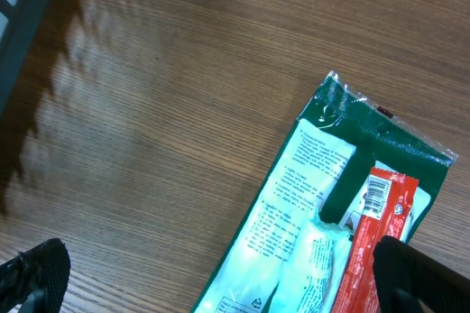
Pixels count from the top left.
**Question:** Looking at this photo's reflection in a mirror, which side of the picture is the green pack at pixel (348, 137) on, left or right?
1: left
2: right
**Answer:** 1

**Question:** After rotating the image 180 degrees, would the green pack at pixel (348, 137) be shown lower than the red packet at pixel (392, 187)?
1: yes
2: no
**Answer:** 1

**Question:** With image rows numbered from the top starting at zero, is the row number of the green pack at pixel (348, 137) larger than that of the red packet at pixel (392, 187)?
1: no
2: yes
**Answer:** 1

